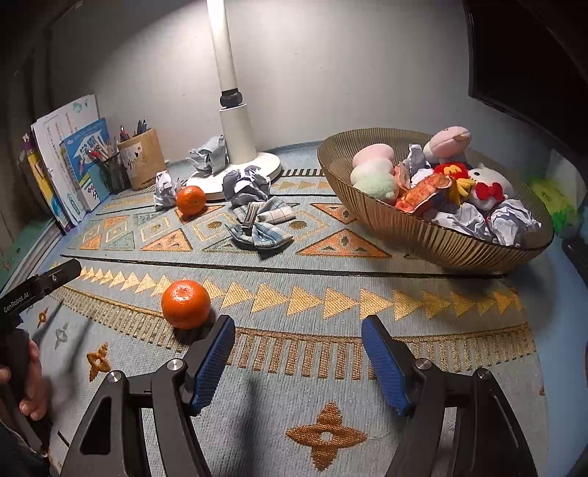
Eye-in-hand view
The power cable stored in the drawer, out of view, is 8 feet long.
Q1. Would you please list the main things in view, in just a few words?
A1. Oranges, crumpled paper, cloth, bowl of soft toys, lamp, books, pens, patterned cloth, gripper.

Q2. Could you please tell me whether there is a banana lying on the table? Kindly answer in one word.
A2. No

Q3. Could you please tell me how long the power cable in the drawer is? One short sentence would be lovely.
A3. The power cable in the drawer is 8 feet long.

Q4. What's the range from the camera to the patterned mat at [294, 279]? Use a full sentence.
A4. From the lens, the patterned mat at [294, 279] is about 18.9 centimetres away.

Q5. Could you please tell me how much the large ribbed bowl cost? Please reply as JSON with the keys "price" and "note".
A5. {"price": null, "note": "The photo does not show what the bowl cost, so I can't tell."}

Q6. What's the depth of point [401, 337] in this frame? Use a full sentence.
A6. Measured from the camera, point [401, 337] is 14.0 centimetres away.

